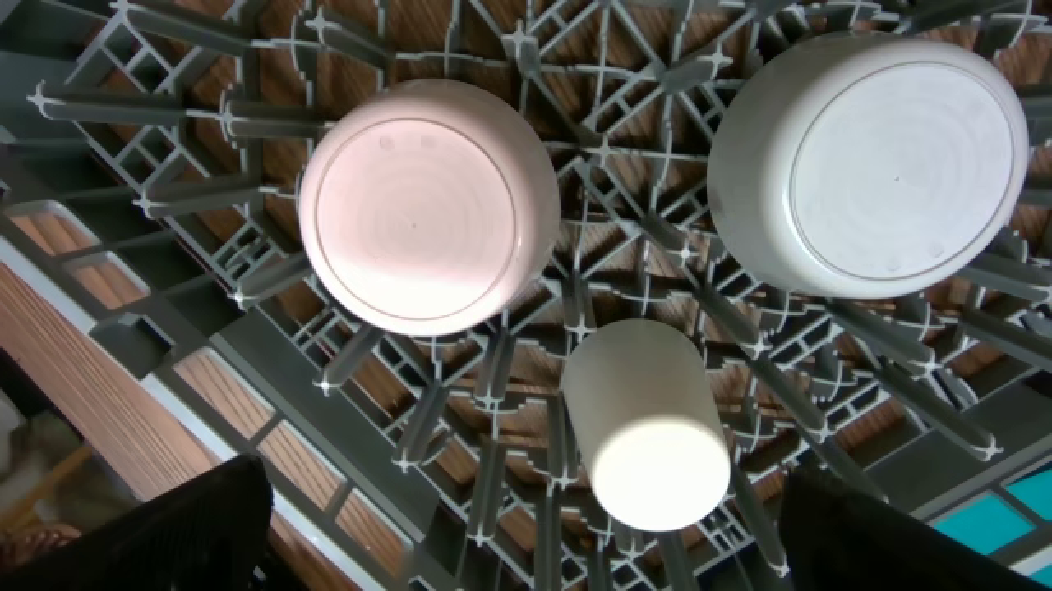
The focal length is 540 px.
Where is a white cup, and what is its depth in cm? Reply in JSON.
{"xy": [641, 404], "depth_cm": 21.6}
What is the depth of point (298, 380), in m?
0.302
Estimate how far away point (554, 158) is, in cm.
28.4
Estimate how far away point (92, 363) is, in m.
0.348
